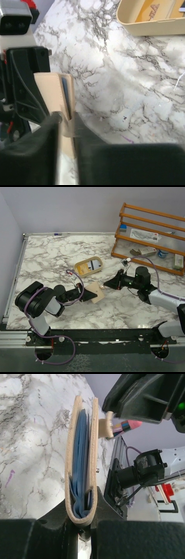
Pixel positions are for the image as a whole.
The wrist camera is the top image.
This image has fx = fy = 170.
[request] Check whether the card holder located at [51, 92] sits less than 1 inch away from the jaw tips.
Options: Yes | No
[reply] No
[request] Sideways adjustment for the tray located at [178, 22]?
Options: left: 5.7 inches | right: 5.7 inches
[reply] right: 5.7 inches
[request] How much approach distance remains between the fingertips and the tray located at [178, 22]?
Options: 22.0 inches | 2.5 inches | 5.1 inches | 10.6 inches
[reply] 5.1 inches
